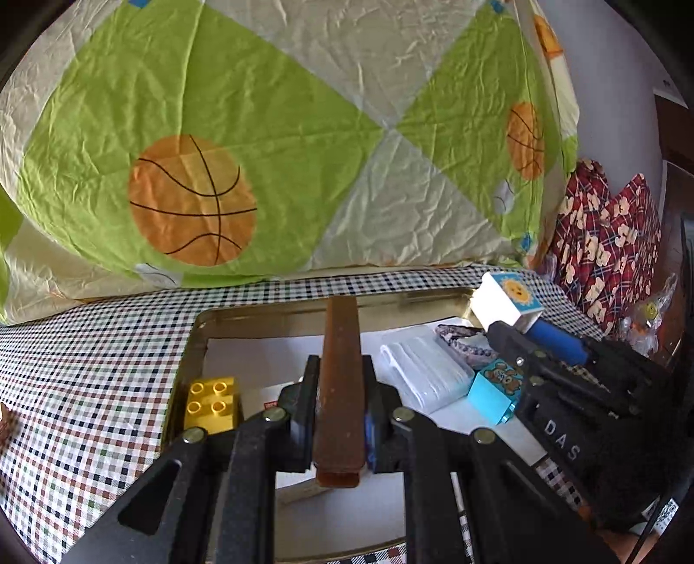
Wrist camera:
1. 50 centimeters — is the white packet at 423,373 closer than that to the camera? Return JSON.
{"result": true}
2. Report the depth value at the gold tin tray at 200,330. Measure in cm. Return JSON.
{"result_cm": 20.5}
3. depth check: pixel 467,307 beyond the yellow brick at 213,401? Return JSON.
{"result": true}
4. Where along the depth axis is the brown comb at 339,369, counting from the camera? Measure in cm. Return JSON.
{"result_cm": 9.8}
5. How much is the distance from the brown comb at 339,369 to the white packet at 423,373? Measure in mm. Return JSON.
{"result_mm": 127}
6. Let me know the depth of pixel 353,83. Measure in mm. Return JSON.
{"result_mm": 236}
